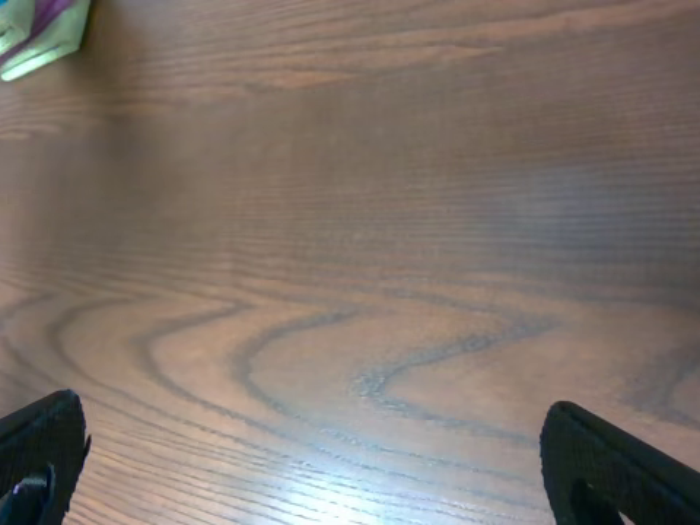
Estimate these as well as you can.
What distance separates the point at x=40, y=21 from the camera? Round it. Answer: 20 in
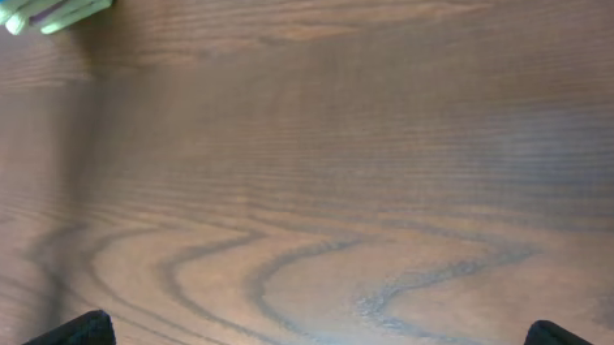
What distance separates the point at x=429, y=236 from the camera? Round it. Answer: 11 in
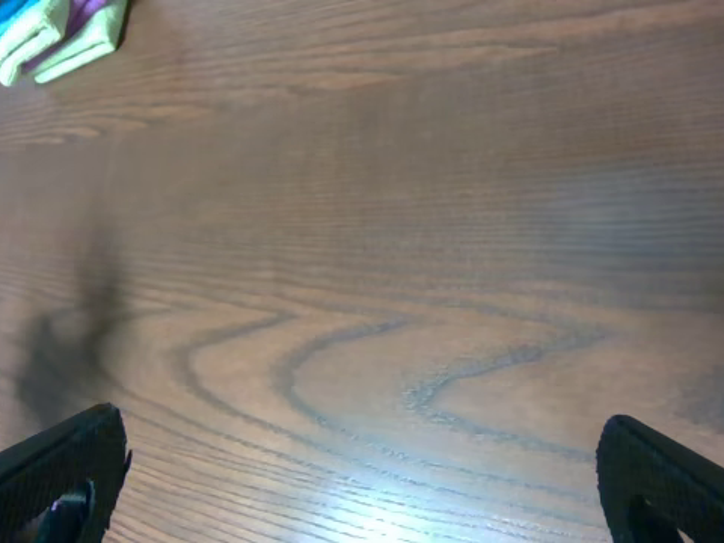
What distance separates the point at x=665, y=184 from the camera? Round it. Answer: 10 in
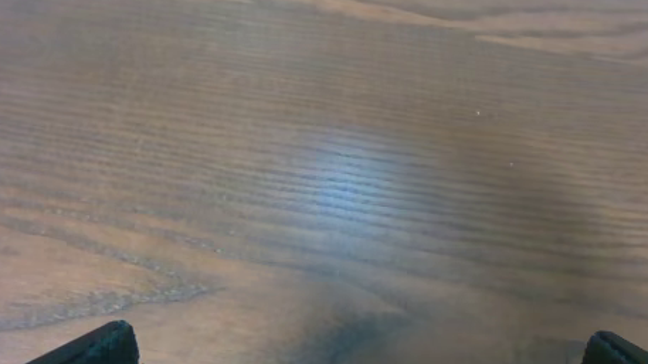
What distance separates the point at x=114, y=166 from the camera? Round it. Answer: 9 in
